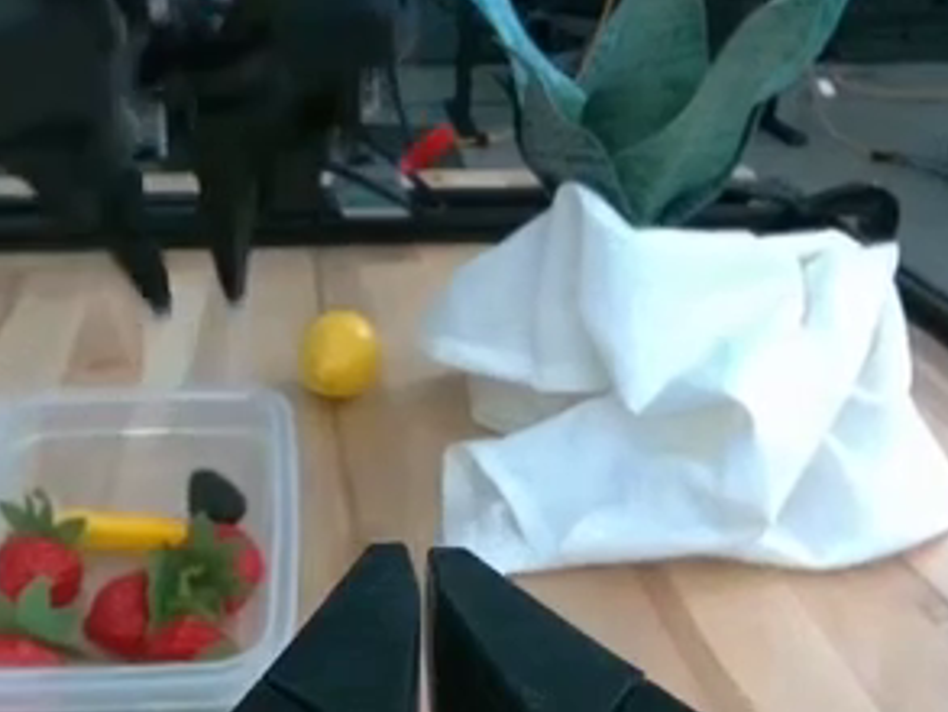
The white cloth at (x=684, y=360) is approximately 13 cm in width.
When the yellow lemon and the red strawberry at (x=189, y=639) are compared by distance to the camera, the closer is the red strawberry.
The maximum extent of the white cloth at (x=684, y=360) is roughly 18 cm.
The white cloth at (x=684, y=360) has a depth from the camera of 41 cm.
